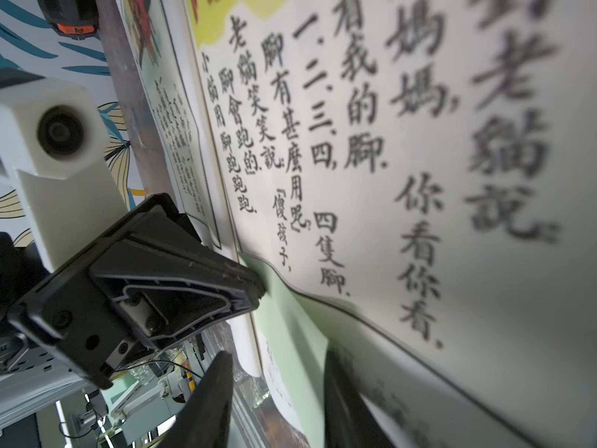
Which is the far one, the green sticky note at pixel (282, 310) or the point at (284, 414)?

point at (284, 414)

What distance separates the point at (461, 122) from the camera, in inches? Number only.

1.7

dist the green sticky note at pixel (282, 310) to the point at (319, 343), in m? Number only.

0.023

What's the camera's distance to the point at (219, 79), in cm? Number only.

8.9

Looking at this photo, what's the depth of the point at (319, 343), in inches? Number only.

3.7

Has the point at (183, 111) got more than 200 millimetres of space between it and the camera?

Nope.

